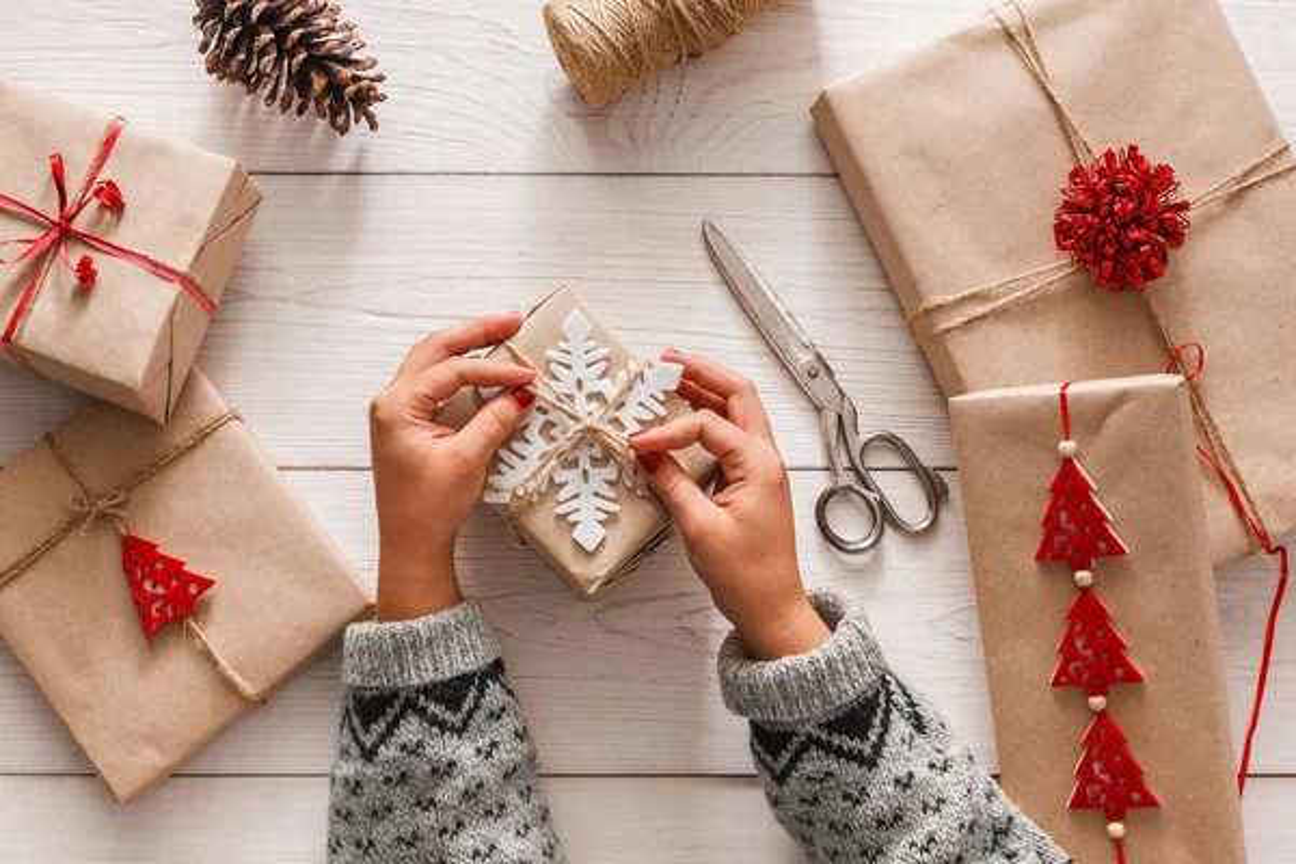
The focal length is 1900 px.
Prompt: Does the scissors at pixel 828,409 lie beyond 2 meters of the camera? Write 1 for yes and 0 for no.
Response: 0

Prompt: Give me the depth of the white snowflake ornament at pixel 582,433. Answer in m.
Response: around 0.982 meters

Prompt: The surface at 618,39 closer than 1.9 meters to the lens? Write 1 for yes and 0 for no.
Response: 1

Prompt: What distance separates the small kraft paper present at pixel 582,446 from the camera? Answer in m.
Response: around 0.987 meters

Prompt: How far away from the viewer does the surface at 122,61 sit? Answer in m.
Response: around 1.070 meters

Prompt: Determine whether the surface at 590,195 is positioned at a distance of less than 1.4 meters from the camera. Write 1 for yes and 0 for no.
Response: 1

